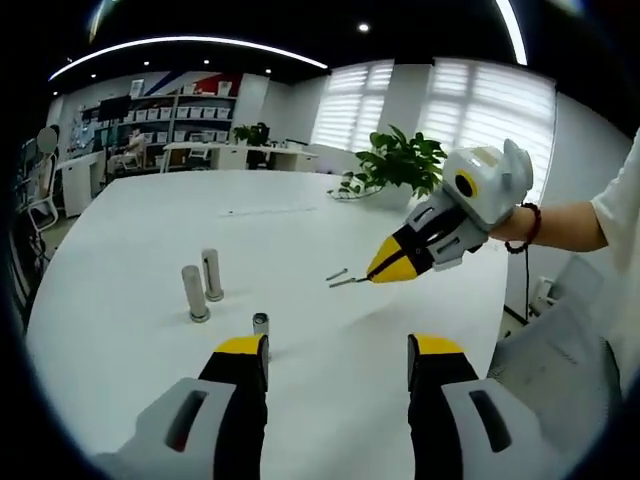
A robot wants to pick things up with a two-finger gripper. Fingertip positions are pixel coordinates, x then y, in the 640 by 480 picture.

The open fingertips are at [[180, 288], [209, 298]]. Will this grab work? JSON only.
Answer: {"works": true}

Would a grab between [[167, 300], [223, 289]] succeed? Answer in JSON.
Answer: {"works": true}

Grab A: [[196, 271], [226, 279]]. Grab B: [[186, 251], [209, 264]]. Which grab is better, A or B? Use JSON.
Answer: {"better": "A", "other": "misses"}

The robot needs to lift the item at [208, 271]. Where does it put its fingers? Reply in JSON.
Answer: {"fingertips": [[188, 269], [236, 278]]}

